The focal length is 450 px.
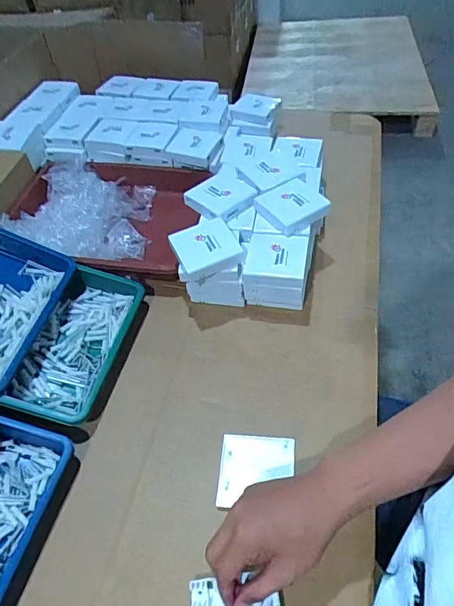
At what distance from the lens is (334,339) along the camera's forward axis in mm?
639

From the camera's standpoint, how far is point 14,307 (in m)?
0.637

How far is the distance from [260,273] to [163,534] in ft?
1.142

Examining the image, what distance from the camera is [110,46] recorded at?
1.010 meters

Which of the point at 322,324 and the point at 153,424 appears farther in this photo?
the point at 322,324

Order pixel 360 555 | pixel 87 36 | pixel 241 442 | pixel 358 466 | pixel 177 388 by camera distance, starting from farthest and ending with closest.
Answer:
pixel 87 36
pixel 177 388
pixel 241 442
pixel 360 555
pixel 358 466

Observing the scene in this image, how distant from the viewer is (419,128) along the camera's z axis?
2300 millimetres

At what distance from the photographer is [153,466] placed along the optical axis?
0.550 meters

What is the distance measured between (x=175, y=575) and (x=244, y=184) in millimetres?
547

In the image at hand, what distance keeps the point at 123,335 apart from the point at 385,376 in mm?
1045

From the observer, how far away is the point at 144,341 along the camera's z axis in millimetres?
668

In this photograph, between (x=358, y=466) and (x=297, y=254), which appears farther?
(x=297, y=254)

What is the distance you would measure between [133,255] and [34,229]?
164mm

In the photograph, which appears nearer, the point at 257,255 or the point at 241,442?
the point at 241,442

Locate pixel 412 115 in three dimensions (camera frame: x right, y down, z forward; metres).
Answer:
(0.952, -0.964, 2.311)

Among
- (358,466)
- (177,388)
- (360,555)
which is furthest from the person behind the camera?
(177,388)

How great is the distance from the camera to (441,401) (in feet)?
1.340

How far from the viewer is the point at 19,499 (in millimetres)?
514

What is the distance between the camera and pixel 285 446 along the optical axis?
54.0 cm

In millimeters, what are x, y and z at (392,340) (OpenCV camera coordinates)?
(570, 129, 1544)

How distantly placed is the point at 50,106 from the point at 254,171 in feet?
1.621

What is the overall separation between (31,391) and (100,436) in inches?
4.56

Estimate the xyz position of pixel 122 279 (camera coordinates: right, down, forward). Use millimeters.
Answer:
(-163, -36, 699)
